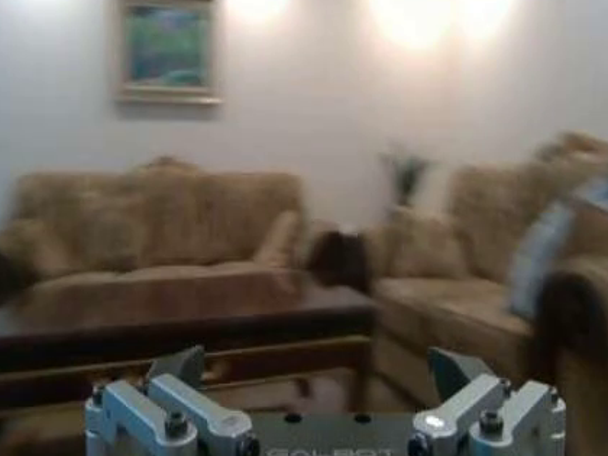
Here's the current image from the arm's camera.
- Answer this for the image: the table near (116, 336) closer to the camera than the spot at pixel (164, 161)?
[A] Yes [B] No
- [A] Yes
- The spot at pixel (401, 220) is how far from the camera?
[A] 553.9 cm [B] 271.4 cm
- [B] 271.4 cm
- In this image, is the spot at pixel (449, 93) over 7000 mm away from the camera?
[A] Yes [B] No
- [B] No
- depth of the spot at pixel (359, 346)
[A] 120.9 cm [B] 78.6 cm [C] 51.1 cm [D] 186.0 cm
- [D] 186.0 cm
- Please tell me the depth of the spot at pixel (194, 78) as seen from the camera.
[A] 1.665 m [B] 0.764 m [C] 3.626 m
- [C] 3.626 m
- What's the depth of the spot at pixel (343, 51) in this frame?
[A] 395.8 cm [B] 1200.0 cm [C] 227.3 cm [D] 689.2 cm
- [A] 395.8 cm
